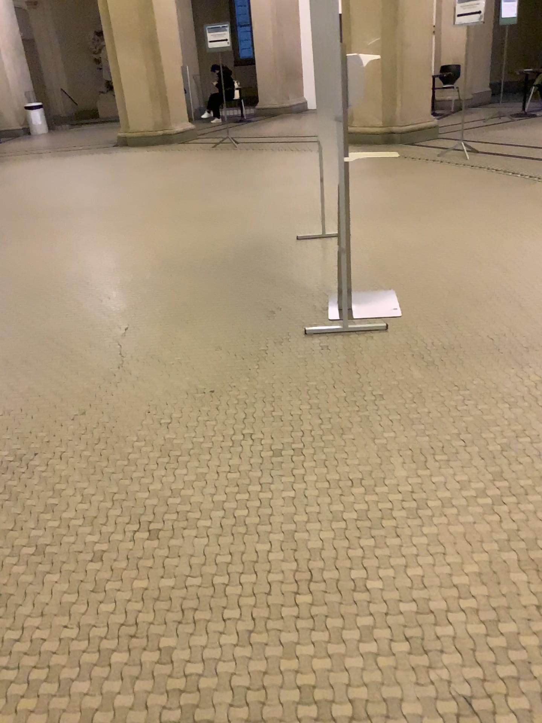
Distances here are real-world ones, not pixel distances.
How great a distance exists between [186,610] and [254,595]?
188 mm

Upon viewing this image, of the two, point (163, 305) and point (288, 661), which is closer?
point (288, 661)

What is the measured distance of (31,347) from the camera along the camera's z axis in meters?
3.33

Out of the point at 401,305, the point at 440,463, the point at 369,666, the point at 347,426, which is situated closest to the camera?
the point at 369,666

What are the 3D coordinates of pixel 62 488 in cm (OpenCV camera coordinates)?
(-75, 49, 216)

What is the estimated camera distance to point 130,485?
213 cm

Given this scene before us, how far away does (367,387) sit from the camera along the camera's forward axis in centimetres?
262

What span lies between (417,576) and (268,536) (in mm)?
463

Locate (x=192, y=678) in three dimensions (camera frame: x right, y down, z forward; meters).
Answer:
(-0.19, 0.79, 1.45)

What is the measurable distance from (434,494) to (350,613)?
56cm

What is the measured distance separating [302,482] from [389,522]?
342mm

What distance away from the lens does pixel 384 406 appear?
246 centimetres

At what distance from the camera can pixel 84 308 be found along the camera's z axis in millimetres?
3805

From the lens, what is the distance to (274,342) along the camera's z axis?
311 centimetres

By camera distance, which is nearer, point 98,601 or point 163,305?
point 98,601

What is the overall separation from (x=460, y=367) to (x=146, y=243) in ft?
10.2

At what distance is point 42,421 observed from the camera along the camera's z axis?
2.60 metres

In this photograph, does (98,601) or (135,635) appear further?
(98,601)

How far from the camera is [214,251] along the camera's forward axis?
4602 millimetres

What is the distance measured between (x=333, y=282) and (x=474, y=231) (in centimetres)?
141

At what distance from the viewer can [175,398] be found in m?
2.67

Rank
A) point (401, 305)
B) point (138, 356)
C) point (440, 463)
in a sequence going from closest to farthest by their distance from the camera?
point (440, 463), point (138, 356), point (401, 305)

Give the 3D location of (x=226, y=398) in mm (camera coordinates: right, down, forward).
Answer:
(-193, 196, 2635)
